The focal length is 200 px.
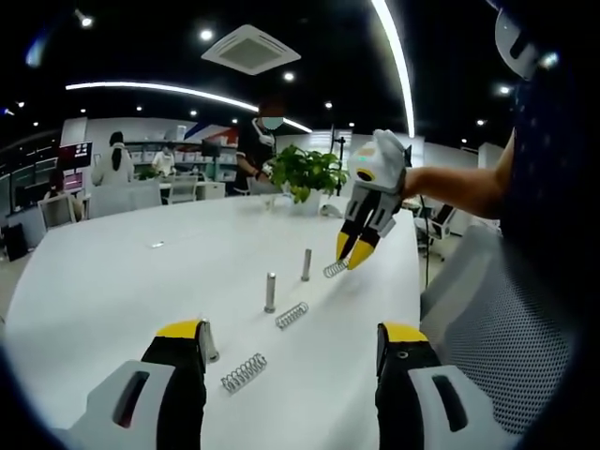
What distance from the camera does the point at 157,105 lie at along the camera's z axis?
3054 millimetres

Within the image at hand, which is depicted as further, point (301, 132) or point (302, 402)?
point (301, 132)

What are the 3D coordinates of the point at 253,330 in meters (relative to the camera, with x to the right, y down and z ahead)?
(-0.053, 0.123, 0.222)

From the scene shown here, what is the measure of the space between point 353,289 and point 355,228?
4.66 inches

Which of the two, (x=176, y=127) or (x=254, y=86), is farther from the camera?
(x=176, y=127)

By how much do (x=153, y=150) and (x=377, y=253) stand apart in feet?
16.300

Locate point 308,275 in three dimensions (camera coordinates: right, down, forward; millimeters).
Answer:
(23, 78, 354)

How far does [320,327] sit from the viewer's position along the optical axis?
0.239 m

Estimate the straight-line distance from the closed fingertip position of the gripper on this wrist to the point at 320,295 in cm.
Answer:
20.4

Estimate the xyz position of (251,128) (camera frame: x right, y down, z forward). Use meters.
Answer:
(-0.357, -0.829, 1.416)

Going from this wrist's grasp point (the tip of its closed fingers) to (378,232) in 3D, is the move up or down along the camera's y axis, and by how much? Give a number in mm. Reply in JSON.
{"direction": "up", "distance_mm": 57}

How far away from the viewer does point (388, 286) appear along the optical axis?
34.9cm

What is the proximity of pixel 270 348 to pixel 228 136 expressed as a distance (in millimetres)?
5722

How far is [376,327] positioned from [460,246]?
0.212m

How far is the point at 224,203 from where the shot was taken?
1.101 meters

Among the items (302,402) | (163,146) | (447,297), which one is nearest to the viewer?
(302,402)

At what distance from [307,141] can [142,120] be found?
454.8 cm

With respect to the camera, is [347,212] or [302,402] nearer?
[302,402]

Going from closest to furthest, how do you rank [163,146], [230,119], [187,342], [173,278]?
[187,342], [173,278], [163,146], [230,119]

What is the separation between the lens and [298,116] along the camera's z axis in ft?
14.872

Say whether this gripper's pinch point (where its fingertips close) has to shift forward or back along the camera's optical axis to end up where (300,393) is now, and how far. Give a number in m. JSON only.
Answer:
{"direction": "forward", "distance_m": 0.026}

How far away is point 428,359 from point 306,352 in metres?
0.164

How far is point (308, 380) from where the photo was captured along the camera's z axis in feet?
0.519

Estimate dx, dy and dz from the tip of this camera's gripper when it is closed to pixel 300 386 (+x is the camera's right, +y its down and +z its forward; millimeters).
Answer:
(1, 91, 34)

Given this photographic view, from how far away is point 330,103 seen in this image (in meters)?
3.669

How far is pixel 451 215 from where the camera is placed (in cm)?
252.5

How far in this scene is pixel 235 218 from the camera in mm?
773
